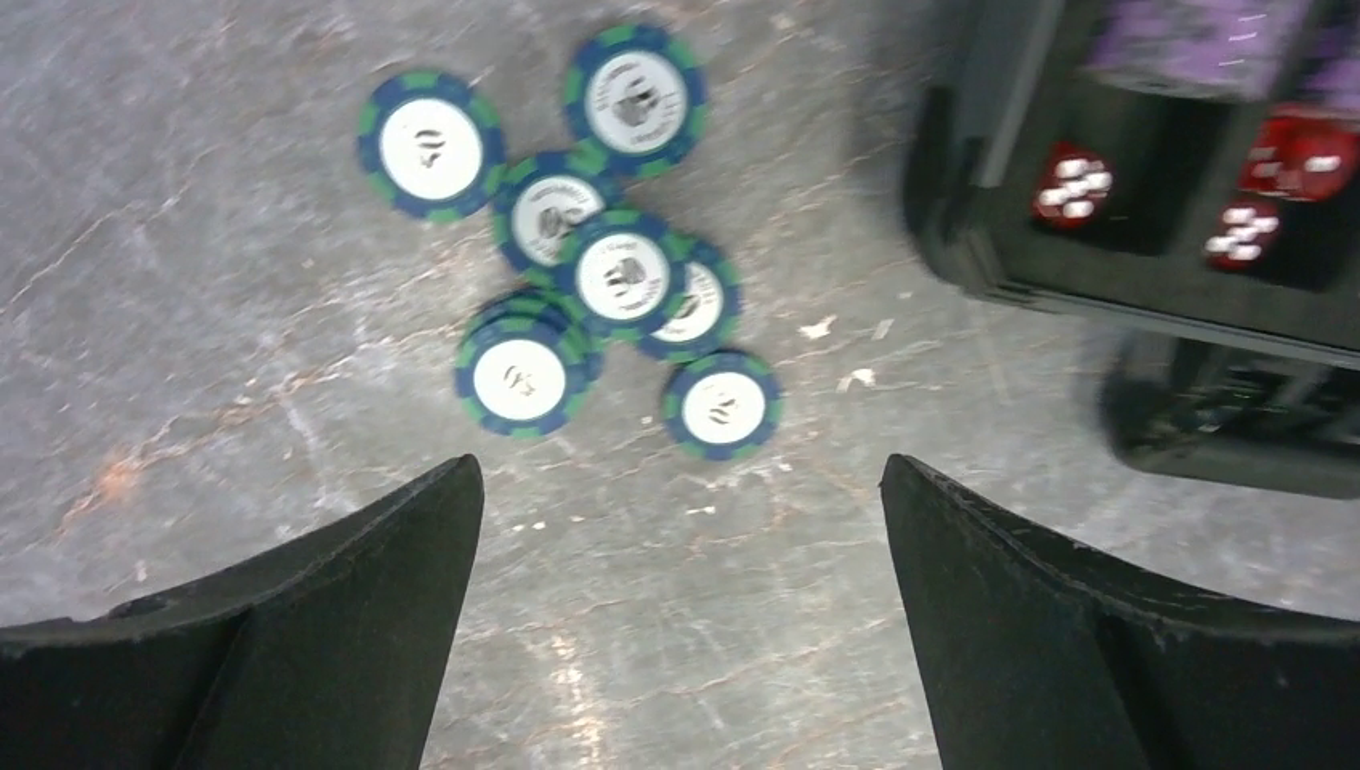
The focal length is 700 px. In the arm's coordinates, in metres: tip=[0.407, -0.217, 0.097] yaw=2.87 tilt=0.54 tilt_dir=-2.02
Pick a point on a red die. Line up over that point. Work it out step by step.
Red die: pixel (1078, 177)
Going straight down, the gripper lands at: (656, 360)
Gap right in the picture: about 0.103 m
Gap up in the picture: about 0.059 m
Picture right, in the arm's axes = (cos(yaw), sin(yaw)) = (cos(2.87), sin(2.87)) = (-0.963, 0.268)
Picture up, in the arm's axes = (-sin(yaw), cos(yaw)) = (-0.268, -0.963)
Move = gap right * picture right + gap up * picture up = 0.103 * (-0.963, 0.268) + 0.059 * (-0.268, -0.963) = (-0.115, -0.029) m
New position = tip + move = (0.407, -0.217) + (-0.115, -0.029) = (0.292, -0.246) m
Distance to move = sqrt((-0.115)^2 + (-0.029)^2) = 0.119 m
Lined up before moving (within 0.02 m)? 0.119 >= 0.02, so no
